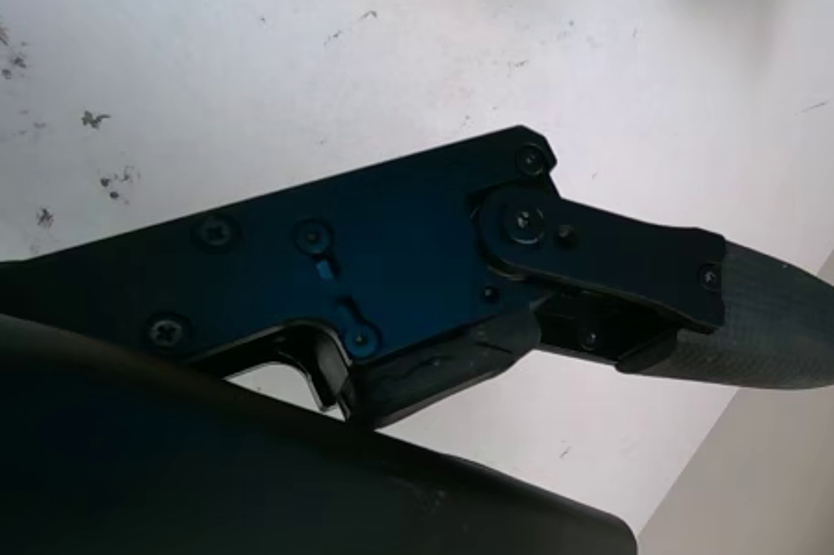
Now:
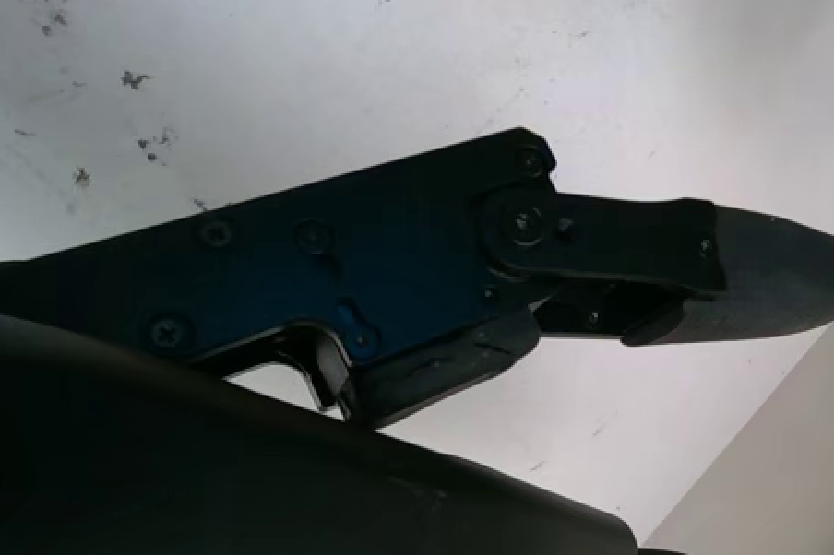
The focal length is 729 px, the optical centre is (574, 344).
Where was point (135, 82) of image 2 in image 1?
[95, 121]
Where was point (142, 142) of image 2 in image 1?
[104, 181]
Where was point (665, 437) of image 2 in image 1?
[629, 457]
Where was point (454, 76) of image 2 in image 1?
[403, 107]
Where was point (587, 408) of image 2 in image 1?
[552, 431]
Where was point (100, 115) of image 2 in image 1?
[61, 155]
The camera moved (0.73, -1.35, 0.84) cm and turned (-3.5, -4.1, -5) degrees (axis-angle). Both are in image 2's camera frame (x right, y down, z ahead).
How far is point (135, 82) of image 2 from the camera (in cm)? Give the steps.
In image 1: (95, 121)
Lens distortion: small
Corrected for the turn = (95, 121) rotated by (3.5, 4.1, 5) degrees = (179, 44)
Shift in x = 179 − 135 = 44 px
Pixels from centre = 179 − 574 = -395 px
Depth = (focal length × move right − pixels from centre × move ahead) / shift = (729 × 0.73 − (-395) × 0.84) / 44 = (532.17 − (-331.8)) / 44 = 863.97 / 44 = 19.6 cm
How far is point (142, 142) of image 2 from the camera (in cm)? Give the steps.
In image 1: (104, 181)
Lens distortion: small
Corrected for the turn = (104, 181) rotated by (3.5, 4.1, 5) degrees = (185, 104)
Shift in x = 185 − 142 = 43 px
Pixels from centre = 185 − 574 = -389 px
Depth = (focal length × move right − pixels from centre × move ahead) / shift = (729 × 0.73 − (-389) × 0.84) / 43 = (532.17 − (-326.76)) / 43 = 858.93 / 43 = 20.0 cm
